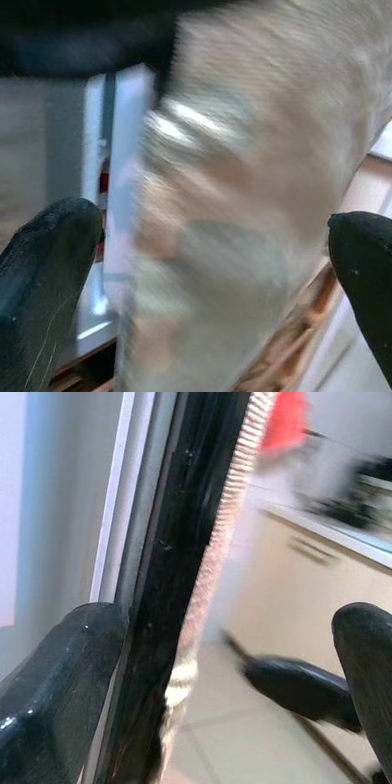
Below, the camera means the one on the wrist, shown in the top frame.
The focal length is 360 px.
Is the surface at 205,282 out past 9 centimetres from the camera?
Yes
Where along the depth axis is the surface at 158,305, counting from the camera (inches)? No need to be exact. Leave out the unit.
6
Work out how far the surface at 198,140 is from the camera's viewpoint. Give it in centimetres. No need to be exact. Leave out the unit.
13
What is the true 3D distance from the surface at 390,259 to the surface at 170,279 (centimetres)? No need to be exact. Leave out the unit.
10
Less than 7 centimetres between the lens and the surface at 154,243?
No
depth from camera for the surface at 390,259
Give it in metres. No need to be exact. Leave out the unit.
0.08
